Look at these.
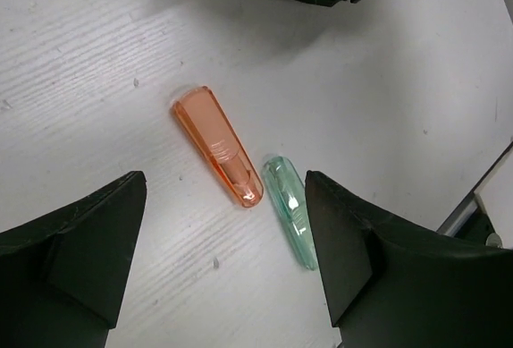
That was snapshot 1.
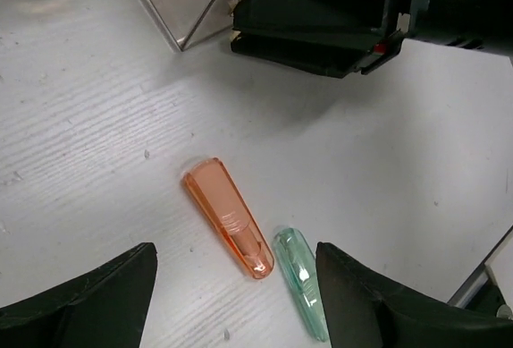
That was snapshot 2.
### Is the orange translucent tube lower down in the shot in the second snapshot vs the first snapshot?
Yes

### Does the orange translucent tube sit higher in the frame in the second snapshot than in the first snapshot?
No

